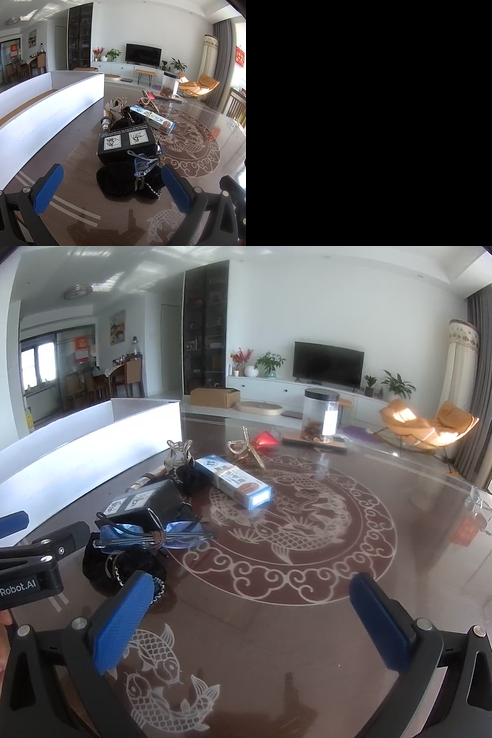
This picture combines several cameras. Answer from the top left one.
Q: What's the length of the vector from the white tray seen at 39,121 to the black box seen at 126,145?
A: about 0.18 m
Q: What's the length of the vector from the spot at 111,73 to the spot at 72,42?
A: about 1.59 m
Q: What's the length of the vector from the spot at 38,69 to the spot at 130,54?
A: about 3.18 m
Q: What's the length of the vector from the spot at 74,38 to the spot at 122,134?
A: about 3.66 m
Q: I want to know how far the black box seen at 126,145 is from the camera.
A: about 0.19 m
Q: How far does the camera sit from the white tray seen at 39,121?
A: about 0.19 m
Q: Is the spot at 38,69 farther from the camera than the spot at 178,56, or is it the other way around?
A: the spot at 38,69
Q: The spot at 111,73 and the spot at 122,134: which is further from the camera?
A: the spot at 111,73
